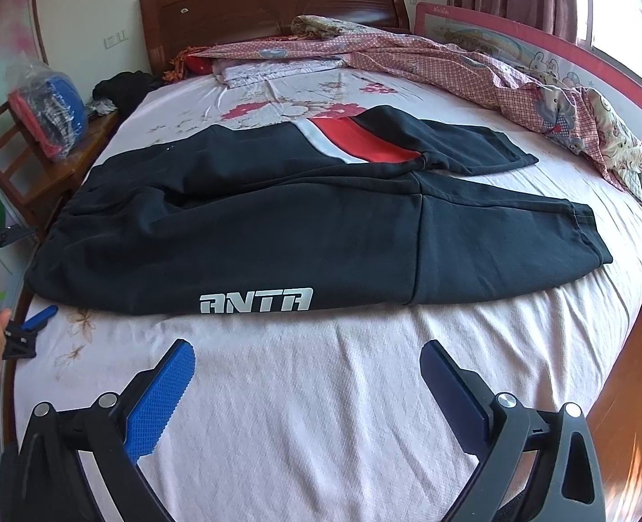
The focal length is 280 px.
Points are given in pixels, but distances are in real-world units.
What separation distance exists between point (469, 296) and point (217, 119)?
58.0cm

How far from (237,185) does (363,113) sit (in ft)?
0.906

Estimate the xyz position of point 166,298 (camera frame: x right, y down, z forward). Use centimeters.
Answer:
(-13.8, 3.3, 21.7)

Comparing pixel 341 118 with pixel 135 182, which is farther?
pixel 341 118

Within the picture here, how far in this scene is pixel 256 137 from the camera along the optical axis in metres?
0.397

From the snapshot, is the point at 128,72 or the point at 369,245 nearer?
the point at 369,245

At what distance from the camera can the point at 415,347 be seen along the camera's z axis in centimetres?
19.9

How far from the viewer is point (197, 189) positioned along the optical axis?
292 millimetres

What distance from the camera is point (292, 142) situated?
0.376 meters

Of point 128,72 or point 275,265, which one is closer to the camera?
point 275,265

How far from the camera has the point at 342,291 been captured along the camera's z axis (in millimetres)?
212

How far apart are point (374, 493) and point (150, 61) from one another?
6.410ft

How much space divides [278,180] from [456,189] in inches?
8.57

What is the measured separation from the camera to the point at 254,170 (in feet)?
0.999

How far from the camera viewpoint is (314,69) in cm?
79.1

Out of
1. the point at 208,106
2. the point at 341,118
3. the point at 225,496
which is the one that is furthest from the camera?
the point at 208,106

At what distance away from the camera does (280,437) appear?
160mm

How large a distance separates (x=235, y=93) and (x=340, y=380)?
79.6 cm

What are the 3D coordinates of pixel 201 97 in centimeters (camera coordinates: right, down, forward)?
(-36.8, -51.9, 69.3)

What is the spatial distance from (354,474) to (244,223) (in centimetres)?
23.6

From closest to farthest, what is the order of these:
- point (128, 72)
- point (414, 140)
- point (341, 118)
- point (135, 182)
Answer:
point (135, 182) < point (414, 140) < point (341, 118) < point (128, 72)

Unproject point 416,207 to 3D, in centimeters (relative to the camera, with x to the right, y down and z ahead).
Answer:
(10.2, -5.7, 27.8)

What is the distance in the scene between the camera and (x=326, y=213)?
0.913 ft
